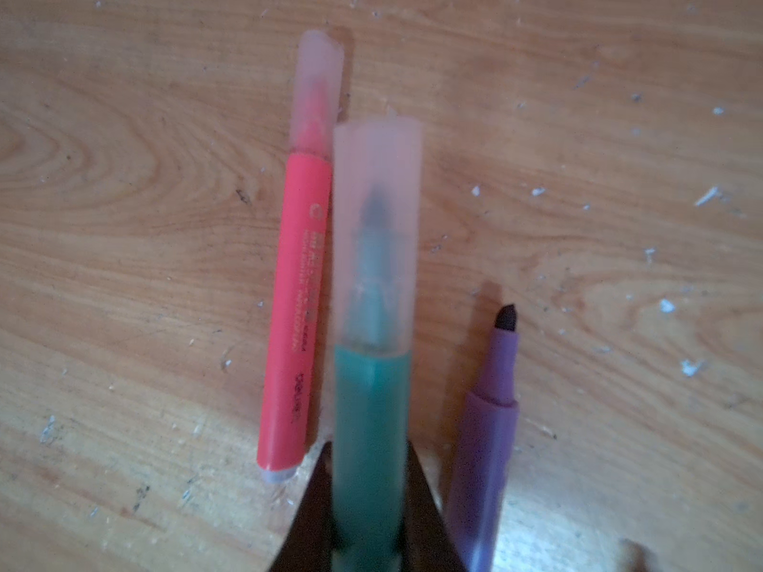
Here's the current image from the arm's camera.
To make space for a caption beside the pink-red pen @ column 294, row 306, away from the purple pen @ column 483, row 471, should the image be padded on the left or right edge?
left
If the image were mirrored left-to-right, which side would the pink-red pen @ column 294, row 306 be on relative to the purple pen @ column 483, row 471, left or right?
right
